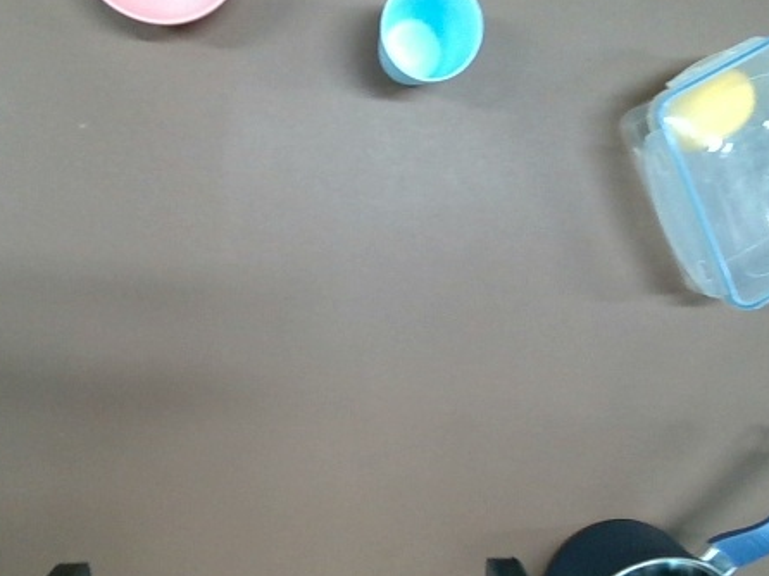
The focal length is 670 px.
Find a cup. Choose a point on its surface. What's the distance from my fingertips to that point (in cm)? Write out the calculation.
Where the fingertips would meet: pixel (293, 568), depth: about 16.4 cm
Cup: pixel (430, 25), depth: about 55.6 cm
Forward = object depth - fingertip depth = 55.6 - 16.4 = 39.2 cm
Right of the fingertips: about 8.9 cm
Down from the fingertips: about -31.1 cm
Total distance = sqrt(forward^2 + right^2 + down^2) = sqrt(39.2^2 + 8.9^2 + (-31.1)^2) = 50.8 cm
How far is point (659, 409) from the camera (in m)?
0.652
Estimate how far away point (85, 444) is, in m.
0.612
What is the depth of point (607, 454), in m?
0.658
